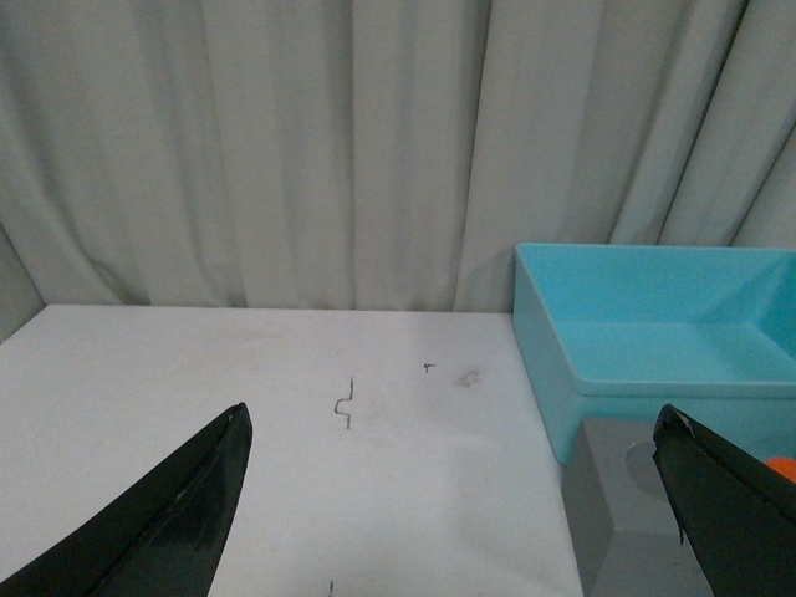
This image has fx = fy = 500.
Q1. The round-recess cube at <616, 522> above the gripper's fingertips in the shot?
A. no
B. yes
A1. A

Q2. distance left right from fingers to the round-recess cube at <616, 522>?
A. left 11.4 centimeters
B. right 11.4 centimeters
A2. B

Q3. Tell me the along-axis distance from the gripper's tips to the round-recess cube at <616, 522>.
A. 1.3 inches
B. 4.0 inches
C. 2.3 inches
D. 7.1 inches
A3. B

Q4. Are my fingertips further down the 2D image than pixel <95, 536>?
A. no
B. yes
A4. A

